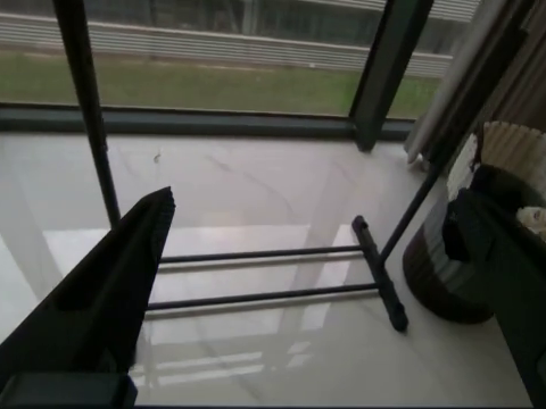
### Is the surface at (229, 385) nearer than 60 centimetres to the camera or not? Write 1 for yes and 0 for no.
0

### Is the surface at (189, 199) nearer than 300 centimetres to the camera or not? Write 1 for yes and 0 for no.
1

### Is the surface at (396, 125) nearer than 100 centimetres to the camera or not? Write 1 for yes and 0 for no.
0

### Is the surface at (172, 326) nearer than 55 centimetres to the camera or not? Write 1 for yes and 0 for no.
0

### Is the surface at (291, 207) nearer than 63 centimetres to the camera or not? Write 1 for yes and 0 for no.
0

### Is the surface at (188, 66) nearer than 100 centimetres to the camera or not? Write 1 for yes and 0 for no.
0

